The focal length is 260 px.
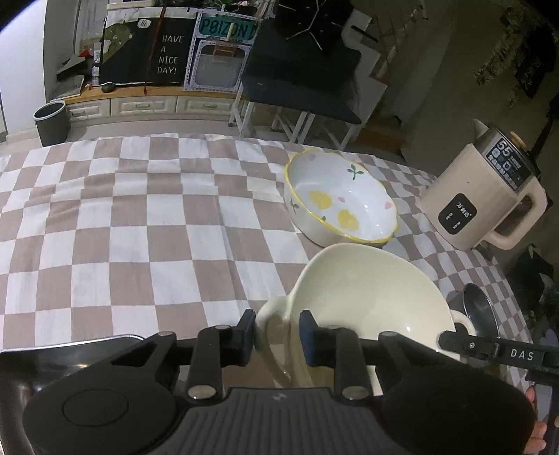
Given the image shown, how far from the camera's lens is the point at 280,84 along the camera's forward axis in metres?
1.438

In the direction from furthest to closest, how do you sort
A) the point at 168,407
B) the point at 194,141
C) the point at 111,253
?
the point at 194,141 > the point at 111,253 > the point at 168,407

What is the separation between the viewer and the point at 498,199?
0.969ft

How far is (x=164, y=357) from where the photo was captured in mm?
76

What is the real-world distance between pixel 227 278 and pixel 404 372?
0.580 feet

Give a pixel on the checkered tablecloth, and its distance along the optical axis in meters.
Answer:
(139, 227), 0.218 meters

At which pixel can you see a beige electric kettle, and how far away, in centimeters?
(489,196), 30.3 centimeters

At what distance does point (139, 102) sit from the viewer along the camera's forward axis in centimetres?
133.2

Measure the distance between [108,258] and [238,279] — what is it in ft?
0.389

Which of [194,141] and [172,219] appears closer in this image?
[172,219]

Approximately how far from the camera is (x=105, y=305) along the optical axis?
17.0cm

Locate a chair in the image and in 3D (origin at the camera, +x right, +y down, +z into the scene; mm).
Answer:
[300, 87], at (148, -1143, 1516)

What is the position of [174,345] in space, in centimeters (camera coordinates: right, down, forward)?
(-3.9, 3.3, 8.7)

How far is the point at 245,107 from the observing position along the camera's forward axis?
1.494 m

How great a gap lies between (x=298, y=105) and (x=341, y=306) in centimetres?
150.5

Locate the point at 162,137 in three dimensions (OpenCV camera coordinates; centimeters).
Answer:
(-15.3, -15.6, 29.5)

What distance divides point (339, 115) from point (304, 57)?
46.9 cm

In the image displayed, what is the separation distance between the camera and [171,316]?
18.6cm

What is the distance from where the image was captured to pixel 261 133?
1740 millimetres

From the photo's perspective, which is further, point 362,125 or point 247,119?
point 362,125
